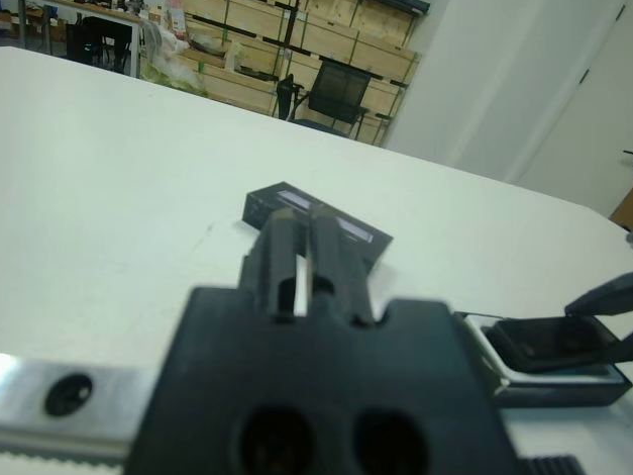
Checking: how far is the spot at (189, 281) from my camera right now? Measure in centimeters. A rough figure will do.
approx. 17 cm

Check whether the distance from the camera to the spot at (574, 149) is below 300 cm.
yes

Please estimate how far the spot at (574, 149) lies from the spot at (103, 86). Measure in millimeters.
approx. 2848 mm

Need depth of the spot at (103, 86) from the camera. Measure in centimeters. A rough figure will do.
approx. 45 cm

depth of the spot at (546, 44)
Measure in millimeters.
approx. 2178 mm

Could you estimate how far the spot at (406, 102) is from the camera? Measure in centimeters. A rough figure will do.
approx. 239 cm

